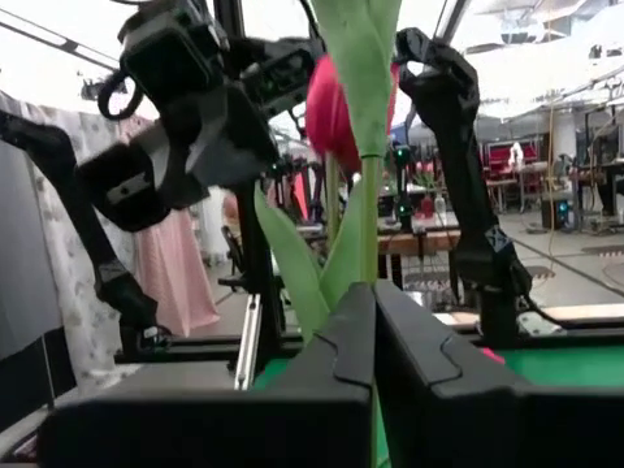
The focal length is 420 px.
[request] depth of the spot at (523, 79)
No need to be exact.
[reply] 4.8 metres, roughly.
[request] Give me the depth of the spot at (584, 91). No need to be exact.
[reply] That's 4.7 metres.
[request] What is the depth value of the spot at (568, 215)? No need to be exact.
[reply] It's 4.9 metres away.
